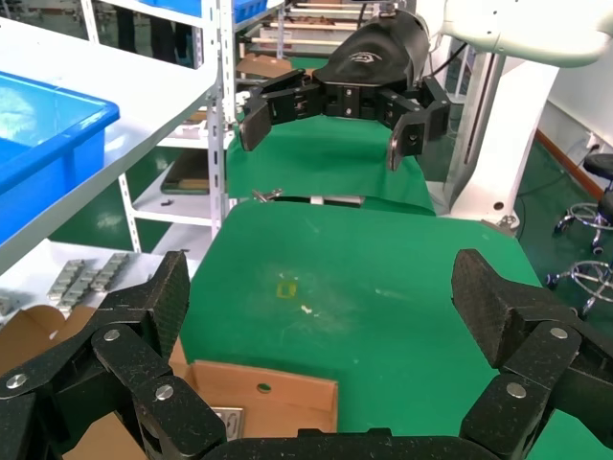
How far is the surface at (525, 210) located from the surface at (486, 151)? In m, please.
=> Looks like 0.99 meters.
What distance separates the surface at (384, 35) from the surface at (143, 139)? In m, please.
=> That's roughly 0.29 meters.
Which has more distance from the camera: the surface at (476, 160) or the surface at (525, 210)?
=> It's the surface at (525, 210).
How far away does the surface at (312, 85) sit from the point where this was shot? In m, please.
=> The depth is 0.33 meters.
